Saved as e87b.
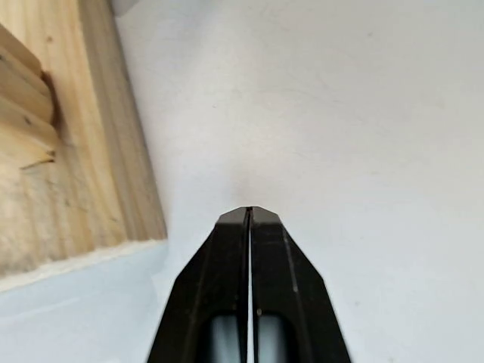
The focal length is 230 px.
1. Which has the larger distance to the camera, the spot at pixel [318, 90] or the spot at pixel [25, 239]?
spot at pixel [318, 90]
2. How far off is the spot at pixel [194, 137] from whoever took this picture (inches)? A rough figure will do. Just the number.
5
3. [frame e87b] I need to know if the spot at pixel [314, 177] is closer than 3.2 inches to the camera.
nope
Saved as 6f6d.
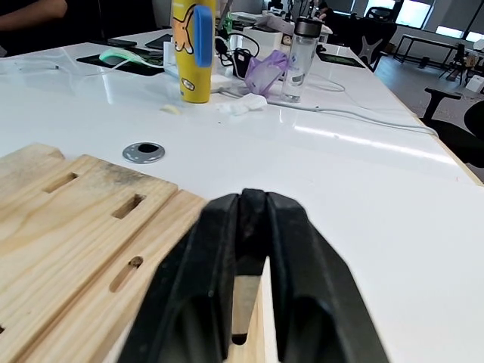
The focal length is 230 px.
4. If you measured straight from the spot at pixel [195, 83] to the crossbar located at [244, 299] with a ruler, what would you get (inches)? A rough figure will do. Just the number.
19
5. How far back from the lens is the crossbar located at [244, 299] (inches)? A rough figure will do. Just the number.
4
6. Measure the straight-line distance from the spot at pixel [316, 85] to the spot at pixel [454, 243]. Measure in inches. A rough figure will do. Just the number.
23
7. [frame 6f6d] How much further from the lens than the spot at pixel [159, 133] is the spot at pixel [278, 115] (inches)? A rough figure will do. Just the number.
5
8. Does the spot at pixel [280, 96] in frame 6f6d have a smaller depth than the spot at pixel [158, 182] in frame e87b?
nope
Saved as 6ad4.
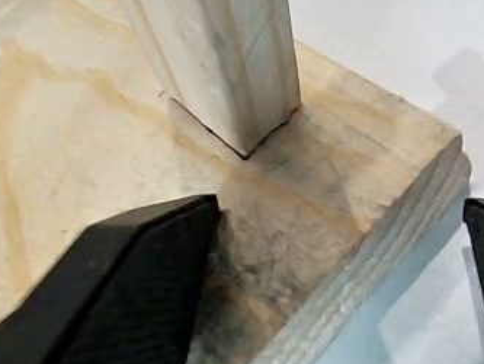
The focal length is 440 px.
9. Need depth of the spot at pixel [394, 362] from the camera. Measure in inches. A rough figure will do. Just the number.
4
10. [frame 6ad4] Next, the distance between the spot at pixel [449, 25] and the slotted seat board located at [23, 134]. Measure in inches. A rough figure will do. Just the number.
5
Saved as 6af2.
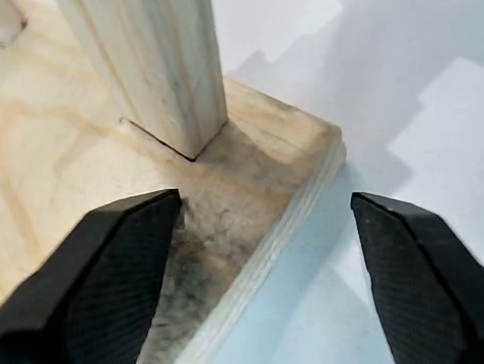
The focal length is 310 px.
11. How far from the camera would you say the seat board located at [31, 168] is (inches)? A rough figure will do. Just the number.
5
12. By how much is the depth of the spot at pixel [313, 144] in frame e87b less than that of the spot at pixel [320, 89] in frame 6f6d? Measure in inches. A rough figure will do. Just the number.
22
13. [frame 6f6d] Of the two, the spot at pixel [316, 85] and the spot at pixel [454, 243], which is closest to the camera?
spot at pixel [454, 243]
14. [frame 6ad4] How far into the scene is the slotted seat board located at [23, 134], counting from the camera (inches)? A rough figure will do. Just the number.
6
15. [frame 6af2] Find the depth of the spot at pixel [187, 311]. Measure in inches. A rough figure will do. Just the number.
3
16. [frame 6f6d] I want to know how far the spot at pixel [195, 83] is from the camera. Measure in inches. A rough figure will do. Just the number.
19
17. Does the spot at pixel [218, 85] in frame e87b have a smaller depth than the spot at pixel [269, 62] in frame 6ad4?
nope
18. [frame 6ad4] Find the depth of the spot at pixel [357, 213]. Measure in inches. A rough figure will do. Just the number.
4
